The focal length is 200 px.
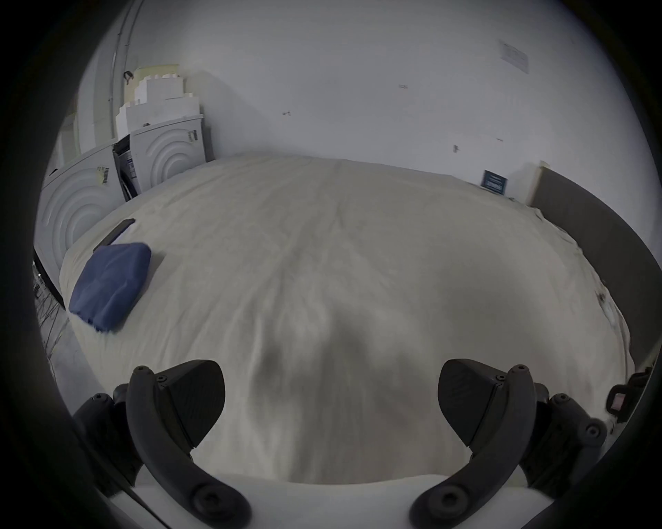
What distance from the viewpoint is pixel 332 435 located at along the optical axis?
0.119 meters

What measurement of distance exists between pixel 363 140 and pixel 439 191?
57.8 cm

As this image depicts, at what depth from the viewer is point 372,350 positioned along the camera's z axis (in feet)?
0.602

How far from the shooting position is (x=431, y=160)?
0.901 metres

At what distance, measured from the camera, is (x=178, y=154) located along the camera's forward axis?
80.1 cm

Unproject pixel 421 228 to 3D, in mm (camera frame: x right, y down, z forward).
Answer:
(188, -77, 375)

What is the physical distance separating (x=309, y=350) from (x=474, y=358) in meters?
0.190

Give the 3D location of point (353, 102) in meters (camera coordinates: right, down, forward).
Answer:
(0.116, -0.872, 0.806)

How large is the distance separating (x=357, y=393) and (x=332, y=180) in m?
0.566

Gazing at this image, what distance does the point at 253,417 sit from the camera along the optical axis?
12.5cm

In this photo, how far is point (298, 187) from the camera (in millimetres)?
499

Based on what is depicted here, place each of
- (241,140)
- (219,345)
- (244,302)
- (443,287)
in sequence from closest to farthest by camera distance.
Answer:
(219,345) < (244,302) < (443,287) < (241,140)

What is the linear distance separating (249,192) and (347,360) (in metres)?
0.481

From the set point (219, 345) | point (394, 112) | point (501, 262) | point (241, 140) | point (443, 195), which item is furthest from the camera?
point (241, 140)

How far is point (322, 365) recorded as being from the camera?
0.170 m

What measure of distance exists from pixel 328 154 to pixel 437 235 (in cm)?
92.0

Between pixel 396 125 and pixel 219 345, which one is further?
pixel 396 125

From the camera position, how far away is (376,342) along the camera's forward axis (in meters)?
0.191

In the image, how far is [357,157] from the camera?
1.003 meters

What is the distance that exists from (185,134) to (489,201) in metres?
1.655

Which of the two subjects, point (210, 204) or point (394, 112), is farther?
point (394, 112)

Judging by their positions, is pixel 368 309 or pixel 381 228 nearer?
pixel 368 309

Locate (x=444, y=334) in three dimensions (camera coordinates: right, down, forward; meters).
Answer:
(0.134, 0.082, 0.197)
